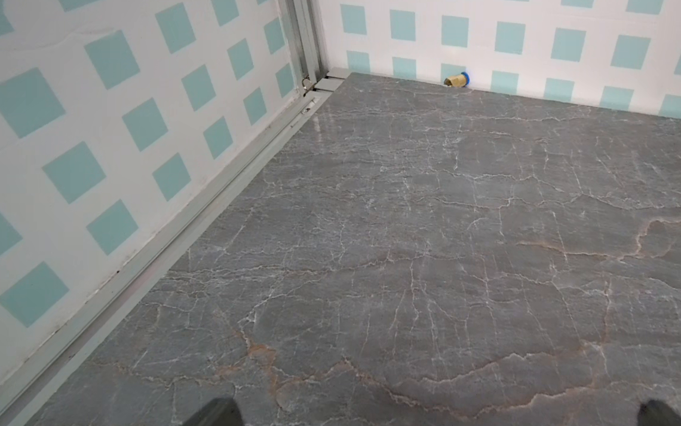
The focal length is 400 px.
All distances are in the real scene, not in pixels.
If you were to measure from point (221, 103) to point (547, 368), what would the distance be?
360 mm

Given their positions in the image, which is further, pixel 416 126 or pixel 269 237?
pixel 416 126

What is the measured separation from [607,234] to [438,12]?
11.09 inches

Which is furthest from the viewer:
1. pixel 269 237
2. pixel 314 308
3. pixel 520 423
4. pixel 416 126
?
pixel 416 126

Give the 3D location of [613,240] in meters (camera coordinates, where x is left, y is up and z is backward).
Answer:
(-0.183, -0.018, -0.237)

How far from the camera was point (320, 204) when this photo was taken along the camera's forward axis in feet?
1.016

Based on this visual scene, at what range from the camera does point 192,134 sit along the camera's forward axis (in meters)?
0.397

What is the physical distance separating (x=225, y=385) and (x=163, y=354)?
43 mm

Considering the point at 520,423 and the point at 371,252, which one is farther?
the point at 371,252

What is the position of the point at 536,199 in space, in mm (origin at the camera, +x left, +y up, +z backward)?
(-146, 9, -275)

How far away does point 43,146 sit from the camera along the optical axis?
30.1 centimetres

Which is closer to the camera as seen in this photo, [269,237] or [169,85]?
[269,237]

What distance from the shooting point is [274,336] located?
23.9cm

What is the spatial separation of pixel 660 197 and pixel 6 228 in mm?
432

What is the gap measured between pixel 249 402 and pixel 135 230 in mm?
205

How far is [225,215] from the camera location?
1.041ft

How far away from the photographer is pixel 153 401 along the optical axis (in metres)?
0.229

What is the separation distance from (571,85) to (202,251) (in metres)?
0.375

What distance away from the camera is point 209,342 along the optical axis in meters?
0.246

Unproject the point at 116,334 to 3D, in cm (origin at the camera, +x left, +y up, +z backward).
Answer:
(11.9, -6.2, -26.1)

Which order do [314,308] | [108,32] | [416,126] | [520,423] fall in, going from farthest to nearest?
[416,126]
[108,32]
[314,308]
[520,423]

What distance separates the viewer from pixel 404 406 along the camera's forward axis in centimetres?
19.7

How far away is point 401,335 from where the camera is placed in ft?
0.733
